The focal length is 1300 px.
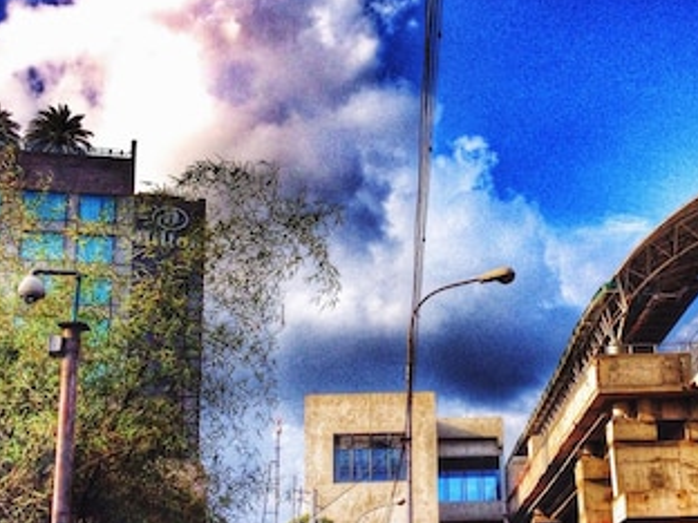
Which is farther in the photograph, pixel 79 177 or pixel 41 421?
pixel 79 177

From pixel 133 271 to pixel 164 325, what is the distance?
9.36 ft

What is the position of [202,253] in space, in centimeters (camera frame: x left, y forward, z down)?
(317, 2877, -18)

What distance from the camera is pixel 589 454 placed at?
147 ft

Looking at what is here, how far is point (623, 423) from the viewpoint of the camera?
3693cm

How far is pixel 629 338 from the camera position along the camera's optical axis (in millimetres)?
46215

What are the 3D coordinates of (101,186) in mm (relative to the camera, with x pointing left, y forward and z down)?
(15087, 81490, -4625)

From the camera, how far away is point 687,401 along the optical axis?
37387mm

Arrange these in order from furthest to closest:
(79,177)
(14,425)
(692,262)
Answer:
(79,177) → (692,262) → (14,425)

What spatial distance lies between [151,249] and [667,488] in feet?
56.7

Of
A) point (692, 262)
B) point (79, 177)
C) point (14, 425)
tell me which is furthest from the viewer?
point (79, 177)

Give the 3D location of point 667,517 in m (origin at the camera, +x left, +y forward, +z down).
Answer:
(-9.16, 36.98, 7.38)

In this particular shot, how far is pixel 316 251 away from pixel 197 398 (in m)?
4.12

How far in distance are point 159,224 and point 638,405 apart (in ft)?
51.1

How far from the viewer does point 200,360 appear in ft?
93.8

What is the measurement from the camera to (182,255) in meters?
28.5

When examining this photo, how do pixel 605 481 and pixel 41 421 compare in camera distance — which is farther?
pixel 605 481

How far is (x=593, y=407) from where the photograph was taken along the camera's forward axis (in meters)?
39.2

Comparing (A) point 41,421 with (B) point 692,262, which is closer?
(A) point 41,421

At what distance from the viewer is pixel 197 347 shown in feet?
93.2

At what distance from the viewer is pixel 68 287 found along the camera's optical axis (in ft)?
91.6

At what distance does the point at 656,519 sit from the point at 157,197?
1777 centimetres

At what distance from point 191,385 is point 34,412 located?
3.55m
